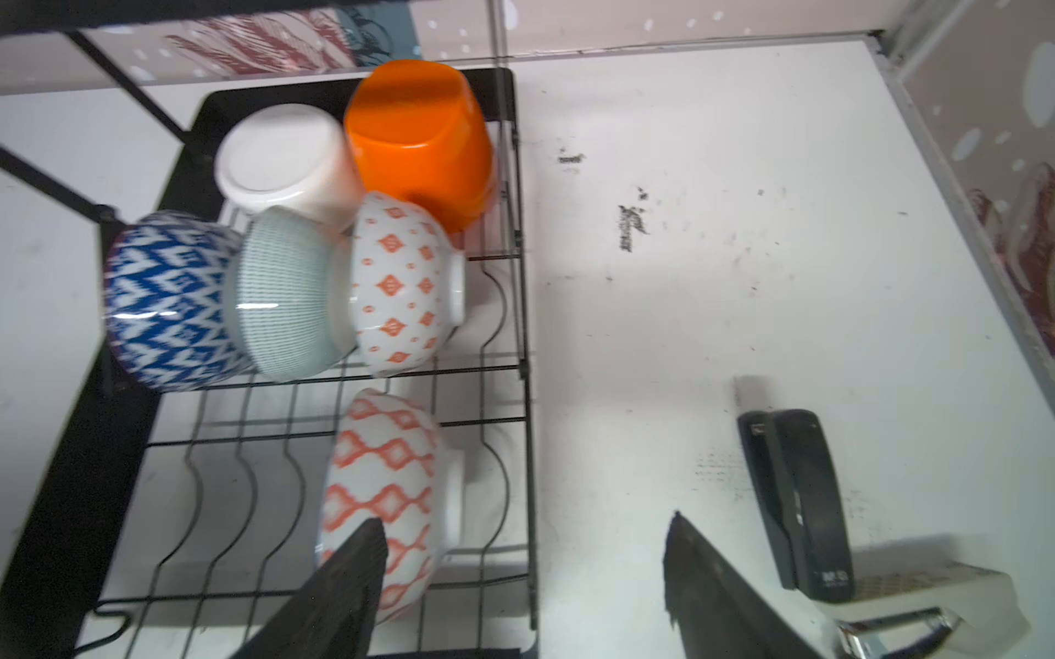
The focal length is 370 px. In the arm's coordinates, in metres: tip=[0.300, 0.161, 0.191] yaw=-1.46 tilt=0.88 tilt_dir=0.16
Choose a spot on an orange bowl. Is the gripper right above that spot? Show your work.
Orange bowl: pixel (415, 129)
Spot straight below the gripper: (536, 509)
Error right in the picture ≈ -0.076 m
Error up in the picture ≈ 0.228 m
Picture right, in the arm's axes = (cos(yaw), sin(yaw)) = (cos(-1.46), sin(-1.46)) = (0.111, -0.994)
Picture up, in the arm's axes = (-sin(yaw), cos(yaw)) = (0.994, 0.111)
Move = error right × picture right + error up × picture up = -0.076 × (0.111, -0.994) + 0.228 × (0.994, 0.111) = (0.218, 0.101) m
New position = tip + move = (0.300, 0.161) + (0.218, 0.101) = (0.518, 0.262) m
Distance to move = √(0.218² + 0.101²) = 0.240 m
Lined up (within 0.02 m)? 0.240 ≥ 0.02, so no
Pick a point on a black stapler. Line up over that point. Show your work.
Black stapler: pixel (786, 447)
Spot straight below the gripper: (536, 509)
Error right in the picture ≈ 0.154 m
Error up in the picture ≈ 0.032 m
Picture right, in the arm's axes = (cos(yaw), sin(yaw)) = (cos(-1.46), sin(-1.46)) = (0.111, -0.994)
Picture up, in the arm's axes = (-sin(yaw), cos(yaw)) = (0.994, 0.111)
Move = error right × picture right + error up × picture up = 0.154 × (0.111, -0.994) + 0.032 × (0.994, 0.111) = (0.049, -0.150) m
New position = tip + move = (0.300, 0.161) + (0.049, -0.150) = (0.349, 0.011) m
Distance to move = √(0.049² + (-0.150)²) = 0.158 m
Lined up to begin with (within 0.02 m)? 0.158 ≥ 0.02, so no
